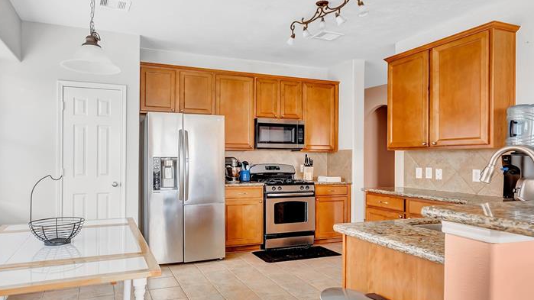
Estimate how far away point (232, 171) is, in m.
5.133
